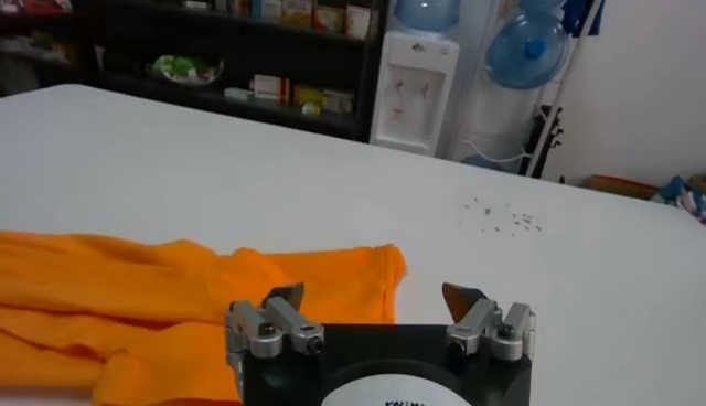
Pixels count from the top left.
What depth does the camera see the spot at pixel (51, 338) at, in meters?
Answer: Roughly 0.272 meters.
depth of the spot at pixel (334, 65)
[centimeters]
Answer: Around 180.0 centimeters.
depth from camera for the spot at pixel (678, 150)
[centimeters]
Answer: Roughly 169.1 centimeters from the viewpoint.
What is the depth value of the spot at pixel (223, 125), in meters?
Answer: Somewhere near 0.668 meters.
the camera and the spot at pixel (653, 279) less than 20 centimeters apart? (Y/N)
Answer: N
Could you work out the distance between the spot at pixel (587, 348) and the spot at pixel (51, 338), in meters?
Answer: ~0.445 meters
